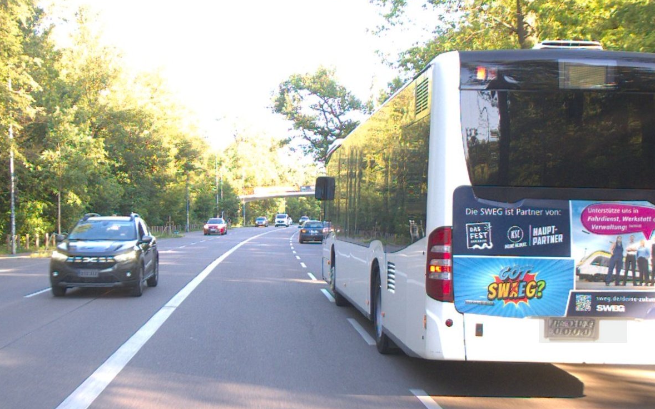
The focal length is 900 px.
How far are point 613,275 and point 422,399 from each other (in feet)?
6.99

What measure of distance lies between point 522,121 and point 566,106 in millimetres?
382

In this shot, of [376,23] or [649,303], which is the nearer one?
[649,303]

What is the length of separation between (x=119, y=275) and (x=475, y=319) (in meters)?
12.0

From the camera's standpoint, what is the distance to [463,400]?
806 cm

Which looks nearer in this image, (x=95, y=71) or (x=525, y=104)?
(x=525, y=104)

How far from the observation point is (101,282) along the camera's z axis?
17518 mm

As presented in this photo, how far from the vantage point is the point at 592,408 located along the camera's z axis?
25.9 feet

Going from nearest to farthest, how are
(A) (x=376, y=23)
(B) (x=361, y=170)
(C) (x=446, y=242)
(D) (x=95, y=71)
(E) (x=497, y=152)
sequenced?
(E) (x=497, y=152), (C) (x=446, y=242), (B) (x=361, y=170), (A) (x=376, y=23), (D) (x=95, y=71)

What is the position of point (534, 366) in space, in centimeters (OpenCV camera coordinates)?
(152, 114, 674)

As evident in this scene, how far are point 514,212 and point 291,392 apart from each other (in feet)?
9.17

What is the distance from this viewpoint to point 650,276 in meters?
6.82

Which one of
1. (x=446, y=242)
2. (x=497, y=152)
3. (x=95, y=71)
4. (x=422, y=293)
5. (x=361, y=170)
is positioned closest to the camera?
(x=497, y=152)

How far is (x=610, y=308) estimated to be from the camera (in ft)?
22.3

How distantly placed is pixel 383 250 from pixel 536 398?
2740 millimetres

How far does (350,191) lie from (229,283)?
8700 mm

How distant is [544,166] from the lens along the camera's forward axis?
6.75m

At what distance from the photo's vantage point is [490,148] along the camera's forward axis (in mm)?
6714

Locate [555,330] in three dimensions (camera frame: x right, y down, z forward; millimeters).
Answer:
(1670, 887, 6750)

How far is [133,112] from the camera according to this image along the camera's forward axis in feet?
224

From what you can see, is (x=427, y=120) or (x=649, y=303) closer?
(x=649, y=303)

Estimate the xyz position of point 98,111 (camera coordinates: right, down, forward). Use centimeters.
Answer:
(-1657, -646, 6412)

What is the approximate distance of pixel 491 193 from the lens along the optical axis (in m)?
6.71
